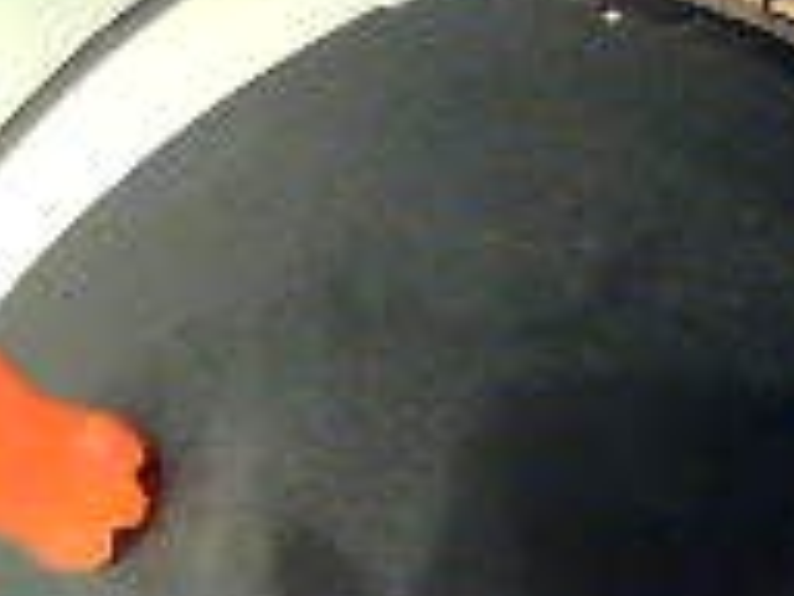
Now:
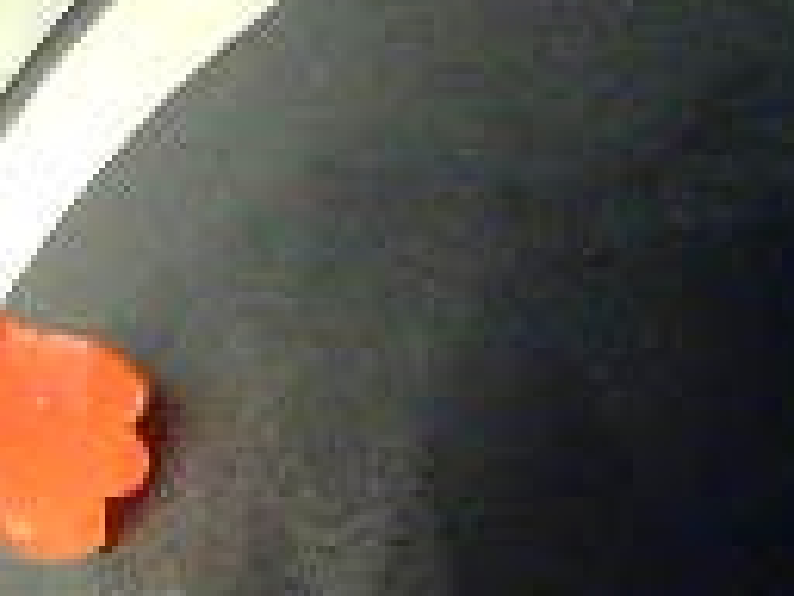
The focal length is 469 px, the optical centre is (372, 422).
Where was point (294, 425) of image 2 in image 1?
[255, 490]
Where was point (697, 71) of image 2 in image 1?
[557, 251]
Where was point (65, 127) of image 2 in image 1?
[54, 166]
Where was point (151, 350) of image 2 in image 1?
[145, 414]
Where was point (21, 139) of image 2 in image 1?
[13, 173]
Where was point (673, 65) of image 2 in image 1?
[541, 243]
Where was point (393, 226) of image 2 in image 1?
[329, 355]
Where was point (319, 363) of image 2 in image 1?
[274, 449]
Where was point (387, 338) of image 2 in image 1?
[318, 439]
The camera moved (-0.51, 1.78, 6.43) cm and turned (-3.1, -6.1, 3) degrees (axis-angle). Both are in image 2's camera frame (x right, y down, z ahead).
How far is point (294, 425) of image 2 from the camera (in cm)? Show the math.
In image 1: (255, 490)
Lens distortion: small
Without the rotation = (255, 490) rotated by (3.1, 6.1, -3) degrees = (310, 468)
Disparity in y = 468 - 425 = 43 px
Pixels from centre = 468 - 422 = 46 px
Depth = (focal length · move down - pixels from centre · move ahead) / disparity = (469 · 1.78 - 46 · 6.43) / 43 = (834.82 - 295.78) / 43 = 539.04 / 43 = 12.5 cm
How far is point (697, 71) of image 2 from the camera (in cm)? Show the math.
In image 1: (557, 251)
Lens distortion: too large to triangulate
Depth by eye ≈ 9.0 cm
